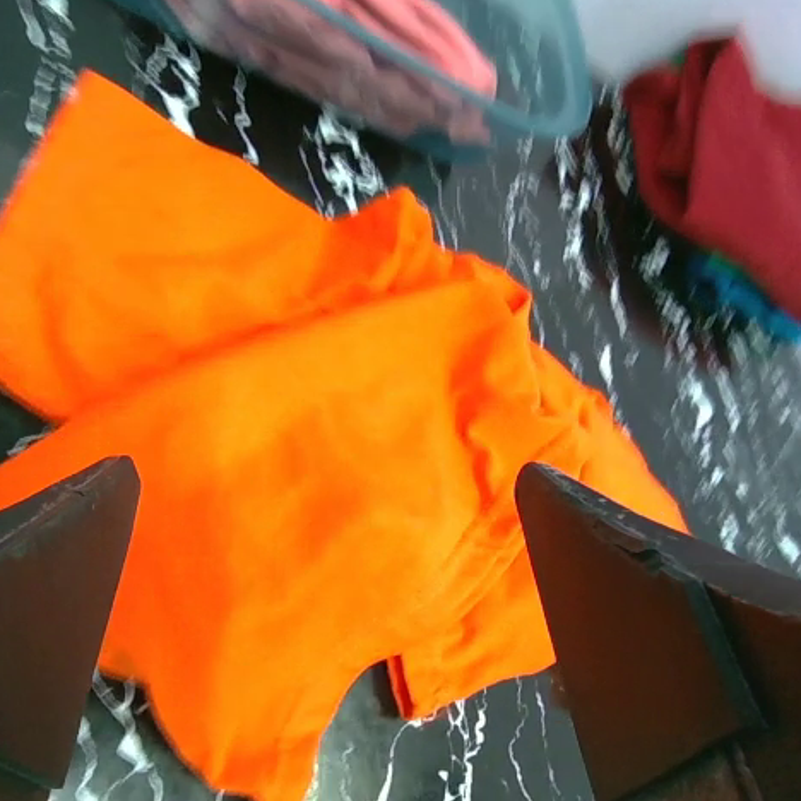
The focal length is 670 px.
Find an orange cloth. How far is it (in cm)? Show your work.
Pixel: (329, 396)
Opposite edges: (28, 168), (496, 680)
Apparent size = √((496 - 28)² + (680 - 168)²) = 694 px
Actual size ≈ 28.5 cm
Distance = focal length × actual size / apparent size = 670 × 28.5 / 694 = 27.5 cm
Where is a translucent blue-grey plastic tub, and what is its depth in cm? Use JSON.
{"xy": [444, 84], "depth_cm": 33.9}
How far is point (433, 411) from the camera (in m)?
0.31
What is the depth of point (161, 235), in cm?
28.6
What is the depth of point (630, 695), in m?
0.10
